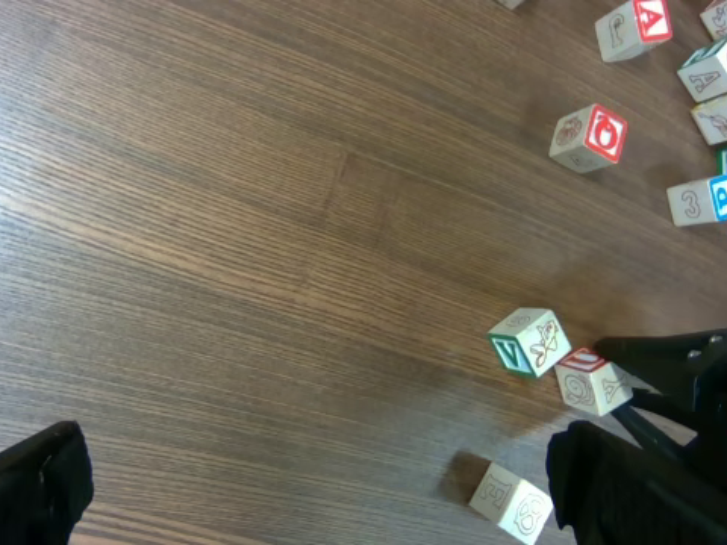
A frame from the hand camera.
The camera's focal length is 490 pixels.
Query: Sweeping your eyes across from the left edge, would the letter cube at column 708, row 202 be seen after or before the midpoint?
1) after
2) before
Result: 1
Query: To tow the letter cube at column 708, row 202 further from the centre of the photo, which side of it should the rope be tied to, left or right?
1) right
2) left
Result: 1
